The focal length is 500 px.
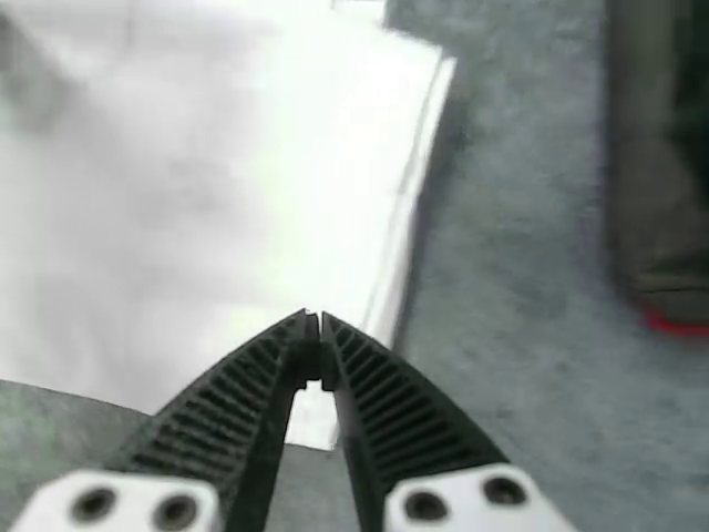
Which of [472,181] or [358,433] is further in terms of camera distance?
[472,181]

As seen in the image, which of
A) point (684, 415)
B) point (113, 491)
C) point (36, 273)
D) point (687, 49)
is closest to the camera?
point (113, 491)

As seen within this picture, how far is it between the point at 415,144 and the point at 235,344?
0.343ft

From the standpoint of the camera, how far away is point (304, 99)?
188 mm

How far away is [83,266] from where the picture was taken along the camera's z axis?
8.08 inches

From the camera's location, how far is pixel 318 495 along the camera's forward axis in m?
0.203

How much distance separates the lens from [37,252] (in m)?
0.207

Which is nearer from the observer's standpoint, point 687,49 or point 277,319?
point 687,49

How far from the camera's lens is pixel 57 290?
0.682 ft

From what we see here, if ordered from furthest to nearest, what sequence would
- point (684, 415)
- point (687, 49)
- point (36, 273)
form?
point (36, 273), point (684, 415), point (687, 49)

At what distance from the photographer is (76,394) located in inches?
8.31

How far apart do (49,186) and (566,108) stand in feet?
0.659

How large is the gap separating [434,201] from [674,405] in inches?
4.49

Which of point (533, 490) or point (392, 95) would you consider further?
point (392, 95)

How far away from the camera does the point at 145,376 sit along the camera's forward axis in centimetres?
20.6

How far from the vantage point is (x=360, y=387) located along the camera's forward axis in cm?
10.4

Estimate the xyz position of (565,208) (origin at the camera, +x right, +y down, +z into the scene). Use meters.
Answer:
(0.078, -0.018, 0.181)

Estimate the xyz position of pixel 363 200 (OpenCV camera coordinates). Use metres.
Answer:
(0.006, -0.023, 0.189)

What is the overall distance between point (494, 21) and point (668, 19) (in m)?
0.055

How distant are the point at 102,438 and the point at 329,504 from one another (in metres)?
0.099

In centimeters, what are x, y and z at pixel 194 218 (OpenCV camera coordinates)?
(-6.0, -1.6, 19.8)

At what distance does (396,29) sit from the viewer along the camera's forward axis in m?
0.183

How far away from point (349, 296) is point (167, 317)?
0.244ft
